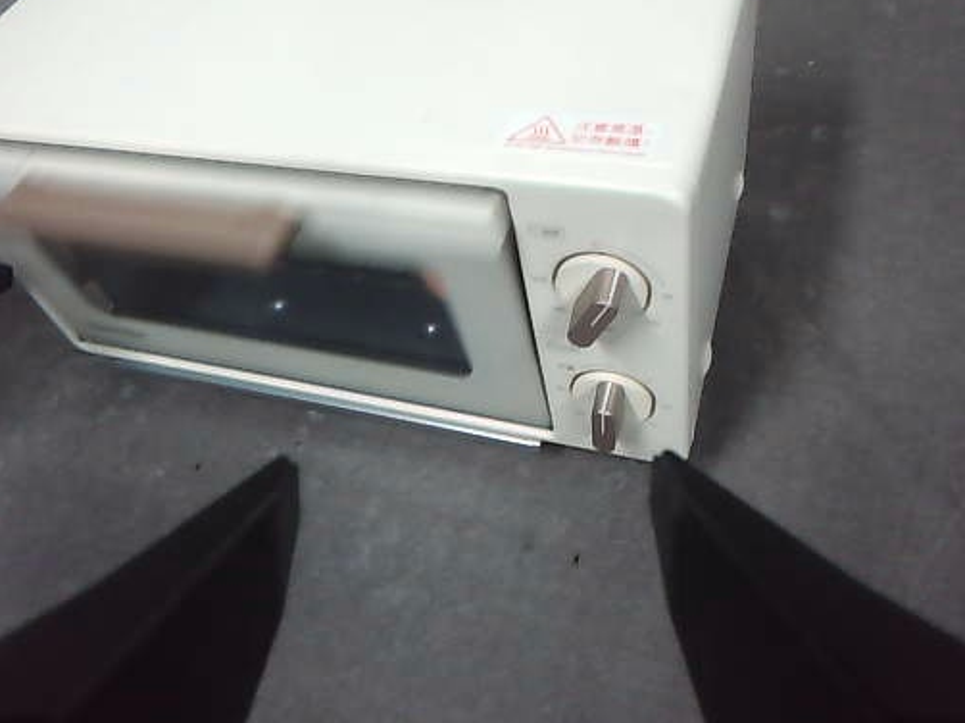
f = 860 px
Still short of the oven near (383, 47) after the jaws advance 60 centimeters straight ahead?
no
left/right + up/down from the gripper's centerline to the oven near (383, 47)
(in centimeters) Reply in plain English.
The gripper is lined up with the oven near (383, 47) once it moves 3.8 centimeters left and 2.9 centimeters up.
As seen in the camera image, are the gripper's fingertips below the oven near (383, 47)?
Yes.
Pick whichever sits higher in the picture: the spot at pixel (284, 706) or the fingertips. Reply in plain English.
In the picture, the fingertips appear higher than the spot at pixel (284, 706).
